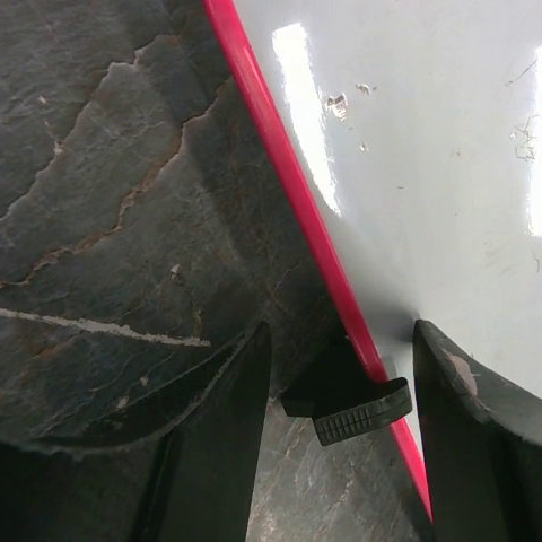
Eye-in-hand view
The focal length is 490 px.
Question: How far away from the fingertips is the black clip at (355, 408)? Round it.
Answer: I'd put it at 1 inch.

